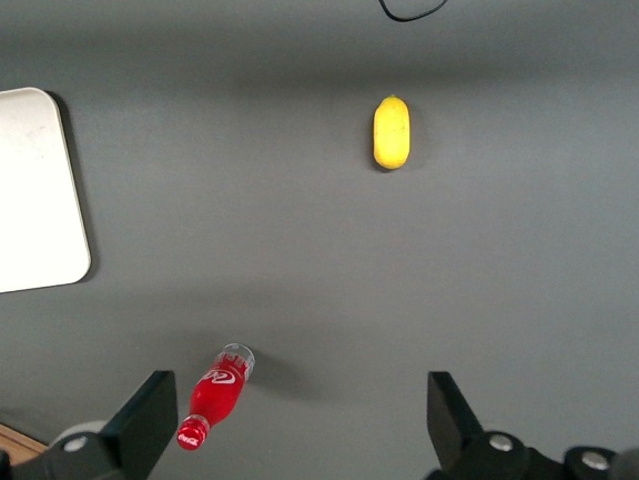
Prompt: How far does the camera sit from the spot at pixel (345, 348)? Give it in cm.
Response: As far as I can tell, the spot at pixel (345, 348) is 61.0 cm from the camera.

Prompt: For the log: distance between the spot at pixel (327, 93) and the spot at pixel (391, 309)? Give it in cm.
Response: In the real scene, the spot at pixel (327, 93) and the spot at pixel (391, 309) are separated by 29.7 cm, point to point.

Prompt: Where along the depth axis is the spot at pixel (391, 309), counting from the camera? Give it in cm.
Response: The z-distance from the camera to the spot at pixel (391, 309) is 60.0 cm.

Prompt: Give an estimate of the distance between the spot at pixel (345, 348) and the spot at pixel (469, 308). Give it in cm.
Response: The distance of the spot at pixel (345, 348) from the spot at pixel (469, 308) is about 17.7 cm.

